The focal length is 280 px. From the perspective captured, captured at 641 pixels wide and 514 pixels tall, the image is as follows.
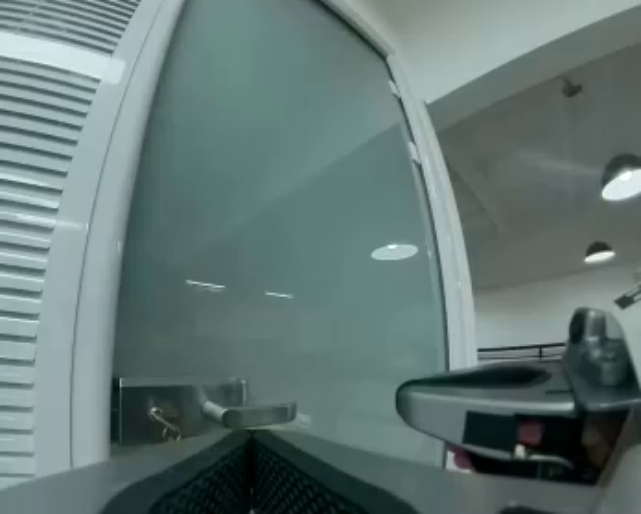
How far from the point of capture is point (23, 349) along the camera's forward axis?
0.480 feet

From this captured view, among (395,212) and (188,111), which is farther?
(395,212)

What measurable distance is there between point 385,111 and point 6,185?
993 millimetres

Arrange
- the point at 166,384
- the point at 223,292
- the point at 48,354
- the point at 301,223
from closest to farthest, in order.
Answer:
the point at 48,354 < the point at 166,384 < the point at 223,292 < the point at 301,223

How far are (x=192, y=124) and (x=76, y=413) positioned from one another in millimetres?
408

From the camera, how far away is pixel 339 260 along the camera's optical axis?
1.754ft

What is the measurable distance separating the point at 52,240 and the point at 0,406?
16.7 cm

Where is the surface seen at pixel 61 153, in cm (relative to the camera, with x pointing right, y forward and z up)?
(-26.3, 20.8, 12.2)

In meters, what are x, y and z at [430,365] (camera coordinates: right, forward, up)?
(0.295, 0.702, -0.274)

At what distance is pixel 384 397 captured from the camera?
54.1cm

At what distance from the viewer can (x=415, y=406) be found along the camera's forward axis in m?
0.163

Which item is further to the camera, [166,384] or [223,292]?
[223,292]

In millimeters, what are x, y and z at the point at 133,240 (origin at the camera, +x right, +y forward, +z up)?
(-212, 272, 24)

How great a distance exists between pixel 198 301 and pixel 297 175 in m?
0.301

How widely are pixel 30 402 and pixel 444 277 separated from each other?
95.3 centimetres

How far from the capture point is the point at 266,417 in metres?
0.257

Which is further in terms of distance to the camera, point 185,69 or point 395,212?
point 395,212

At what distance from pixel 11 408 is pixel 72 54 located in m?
0.426

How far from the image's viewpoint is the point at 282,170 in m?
0.484

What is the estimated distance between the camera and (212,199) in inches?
14.42

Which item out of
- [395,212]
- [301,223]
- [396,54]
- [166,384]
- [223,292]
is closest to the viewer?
[166,384]

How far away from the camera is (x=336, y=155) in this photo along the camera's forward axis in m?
0.618

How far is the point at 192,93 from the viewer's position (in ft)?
1.275
